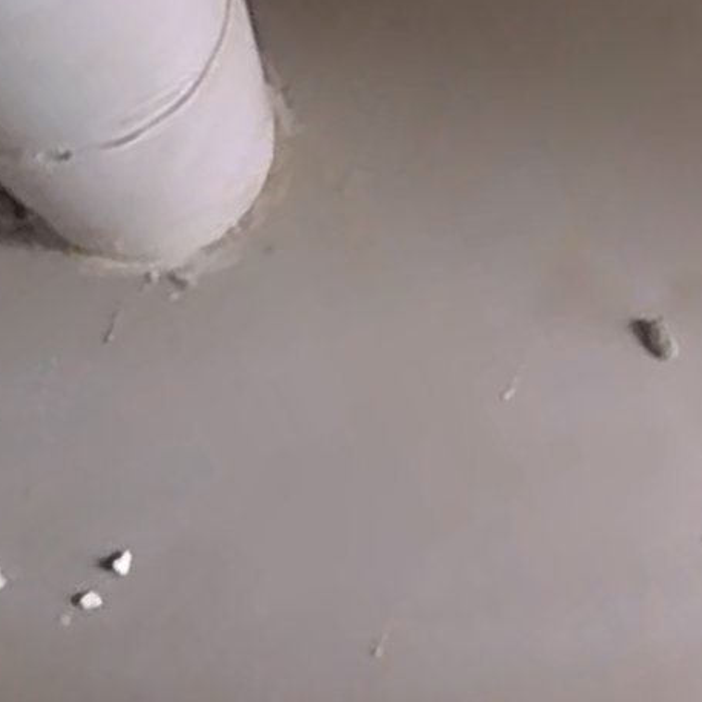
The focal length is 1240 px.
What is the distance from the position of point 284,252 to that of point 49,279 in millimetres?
81

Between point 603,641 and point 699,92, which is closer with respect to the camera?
point 603,641

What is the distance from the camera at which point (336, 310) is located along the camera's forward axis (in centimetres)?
42.8

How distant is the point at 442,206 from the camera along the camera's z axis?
0.434m

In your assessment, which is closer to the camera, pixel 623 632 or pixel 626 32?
pixel 623 632

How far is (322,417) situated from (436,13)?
15.0 cm

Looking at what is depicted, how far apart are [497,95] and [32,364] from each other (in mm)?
187

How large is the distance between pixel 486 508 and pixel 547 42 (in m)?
0.168

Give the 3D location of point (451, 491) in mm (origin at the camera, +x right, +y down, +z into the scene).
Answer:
(34, 47, 415)

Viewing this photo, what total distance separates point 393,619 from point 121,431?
0.361 ft

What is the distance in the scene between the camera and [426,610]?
0.405 metres

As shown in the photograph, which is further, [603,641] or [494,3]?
[494,3]

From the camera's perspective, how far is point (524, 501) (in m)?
0.412

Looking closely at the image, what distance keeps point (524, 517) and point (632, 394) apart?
56 mm

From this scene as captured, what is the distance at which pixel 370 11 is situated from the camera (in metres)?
0.433

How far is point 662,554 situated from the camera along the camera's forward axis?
1.330 ft

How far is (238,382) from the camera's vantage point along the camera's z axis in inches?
16.64

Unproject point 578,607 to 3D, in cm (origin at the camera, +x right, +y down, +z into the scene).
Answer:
(7.4, 8.3, 40.3)

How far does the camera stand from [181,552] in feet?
1.351

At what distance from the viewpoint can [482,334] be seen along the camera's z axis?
427mm

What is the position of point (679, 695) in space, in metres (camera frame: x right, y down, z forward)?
(0.105, 0.110, 0.394)
